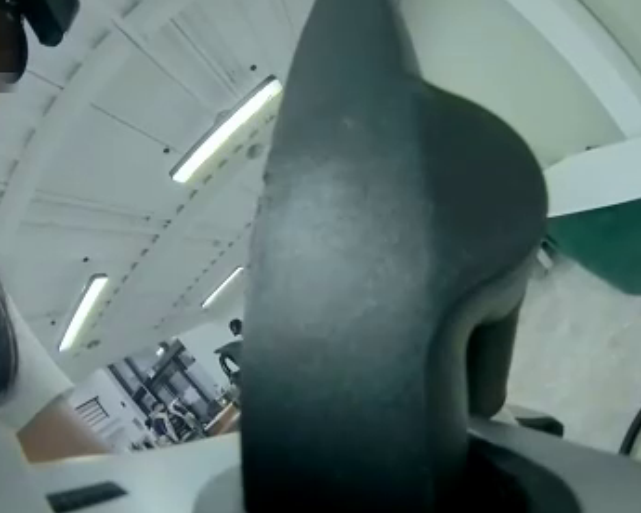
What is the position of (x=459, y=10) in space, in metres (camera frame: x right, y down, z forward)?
(0.806, -1.658, 1.357)

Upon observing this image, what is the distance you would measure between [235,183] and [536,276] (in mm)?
3437

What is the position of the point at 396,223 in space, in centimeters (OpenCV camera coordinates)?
(1.7, -0.7, 6.1)

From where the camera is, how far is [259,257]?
6.9 cm

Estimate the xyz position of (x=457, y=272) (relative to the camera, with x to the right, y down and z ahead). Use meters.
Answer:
(0.030, 0.003, 0.056)

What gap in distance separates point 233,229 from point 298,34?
304.8cm

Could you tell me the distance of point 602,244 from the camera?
29.71 inches

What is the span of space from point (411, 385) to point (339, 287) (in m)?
0.027

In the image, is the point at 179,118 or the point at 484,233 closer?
the point at 484,233

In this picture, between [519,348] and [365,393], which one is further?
[519,348]

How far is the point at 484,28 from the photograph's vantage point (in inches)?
51.36

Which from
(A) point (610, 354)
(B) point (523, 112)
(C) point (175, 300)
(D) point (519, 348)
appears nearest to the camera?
(A) point (610, 354)

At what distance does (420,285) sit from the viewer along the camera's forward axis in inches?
2.28

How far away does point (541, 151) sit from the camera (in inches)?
61.51

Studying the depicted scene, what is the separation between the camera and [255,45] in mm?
1988

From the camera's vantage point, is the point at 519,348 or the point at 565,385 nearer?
the point at 565,385

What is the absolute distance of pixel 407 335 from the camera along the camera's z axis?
0.188 ft

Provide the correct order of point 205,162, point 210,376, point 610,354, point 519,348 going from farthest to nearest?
point 210,376 → point 205,162 → point 519,348 → point 610,354

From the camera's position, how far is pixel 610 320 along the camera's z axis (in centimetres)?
79.5

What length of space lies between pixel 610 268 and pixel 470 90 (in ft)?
5.776

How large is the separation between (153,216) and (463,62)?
10.473ft

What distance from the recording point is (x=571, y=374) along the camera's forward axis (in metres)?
0.803

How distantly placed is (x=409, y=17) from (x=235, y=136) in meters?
1.975
